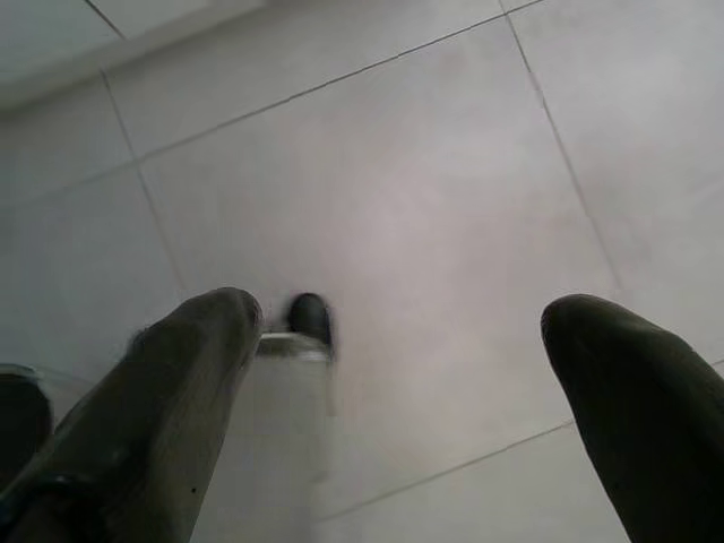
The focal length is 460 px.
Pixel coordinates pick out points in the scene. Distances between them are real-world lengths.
The Euclidean distance from point x=290, y=132 to point x=279, y=162 measures 4.2cm.
The real-world distance between point x=460, y=352 and point x=464, y=63 is approximately 38.4cm.
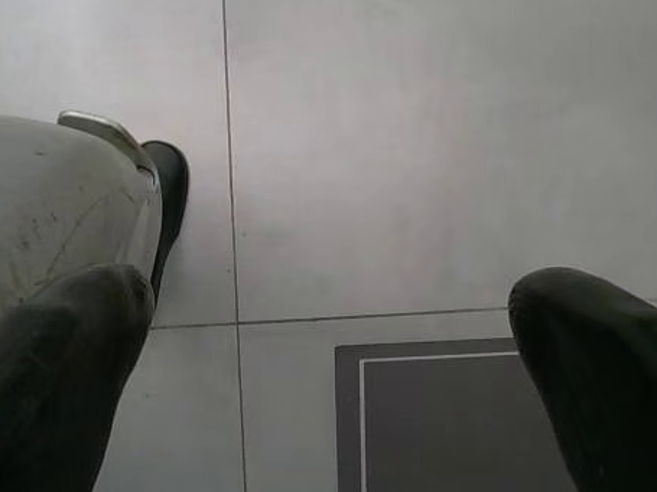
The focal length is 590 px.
The Euclidean distance from point x=39, y=251 to point x=182, y=250 measures 49.5cm.
The real-world distance between point x=575, y=183 and point x=31, y=49 is approximately 58.5cm.
